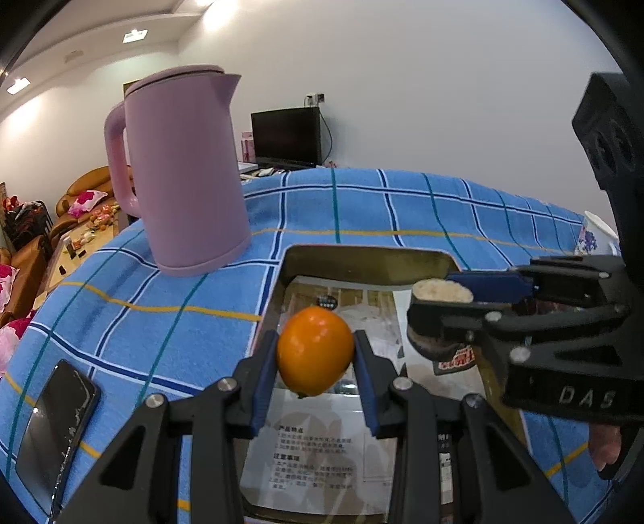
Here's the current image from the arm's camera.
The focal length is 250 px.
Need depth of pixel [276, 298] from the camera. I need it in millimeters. 181
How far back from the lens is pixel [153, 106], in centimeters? 15.1
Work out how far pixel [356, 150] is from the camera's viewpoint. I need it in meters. 1.526
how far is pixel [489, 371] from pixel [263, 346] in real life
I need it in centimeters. 14.4
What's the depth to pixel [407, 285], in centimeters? 23.0
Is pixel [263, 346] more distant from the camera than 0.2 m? Nope.
